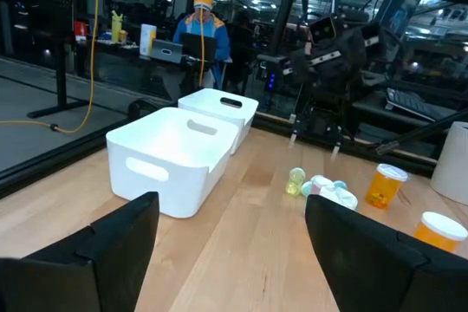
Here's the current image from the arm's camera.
You're trying to reach the white cap at 441,224. Move left or right?
Answer:
right
How far is the bottle at 296,178 from where the fingertips are? In centimeters, please.
Answer:
40.2 cm
need the TCP aimed at the white cap at 441,224, camera frame up or down?
Answer:
down
Question for the scene: gripper goes 47 cm ahead in its facing direction — is the white cap at 441,224 still beyond it? (yes/no)
Answer:
no
